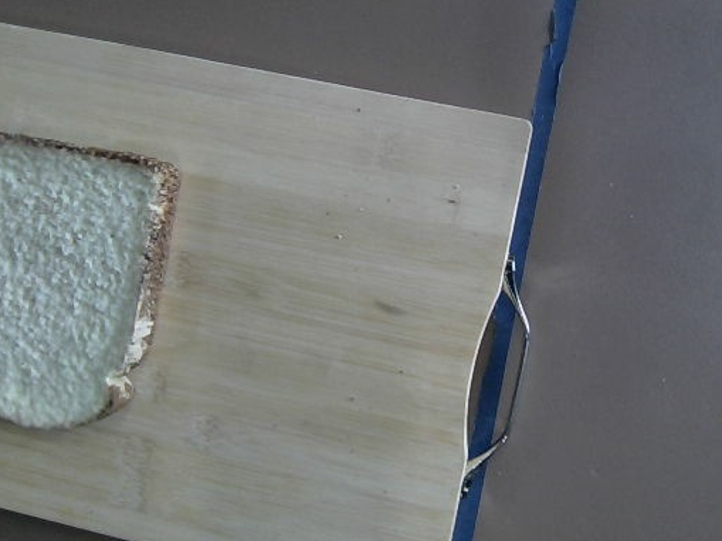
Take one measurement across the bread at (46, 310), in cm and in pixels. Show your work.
Actual size ≈ 14.2 cm
Edge pixels: (28, 426), (72, 147)
Apparent size = sqrt((72 - 28)^2 + (426 - 147)^2) = 282 px
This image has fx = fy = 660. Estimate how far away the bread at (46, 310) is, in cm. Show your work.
Distance from the camera = focal length * actual size / apparent size = 660 * 14.2 / 282 = 33.2 cm
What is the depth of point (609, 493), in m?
0.32
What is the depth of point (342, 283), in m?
0.32
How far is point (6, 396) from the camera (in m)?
0.33
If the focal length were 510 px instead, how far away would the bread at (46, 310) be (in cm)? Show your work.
Distance from the camera = focal length * actual size / apparent size = 510 * 14.2 / 282 = 25.7 cm
